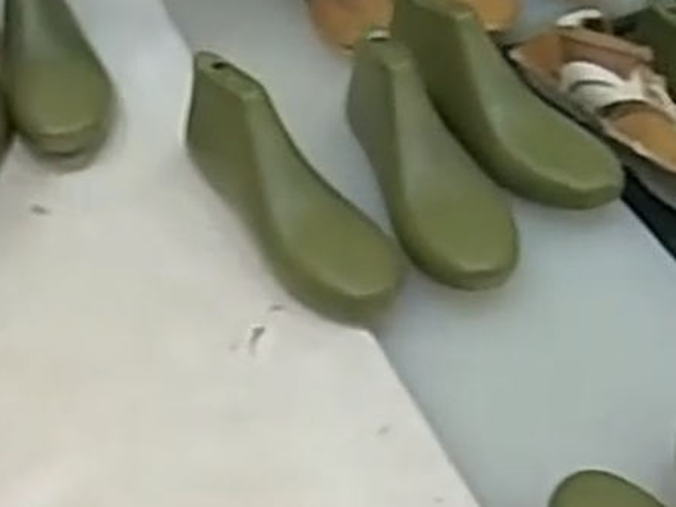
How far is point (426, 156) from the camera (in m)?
0.797
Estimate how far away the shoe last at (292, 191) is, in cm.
81.2
